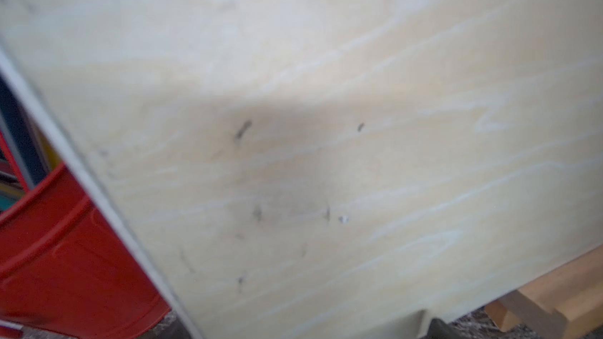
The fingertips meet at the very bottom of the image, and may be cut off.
How far do I shift left or right to line up with the pale plywood board at column 494, row 169? In centimeters, please. Right by 5.9 centimetres.
how far till the fingertips are even with the pale plywood board at column 494, row 169
In centimeters, please. Roughly 0.9 centimetres.
I want to point straight at the pale plywood board at column 494, row 169. In my camera view, up or down? Up.
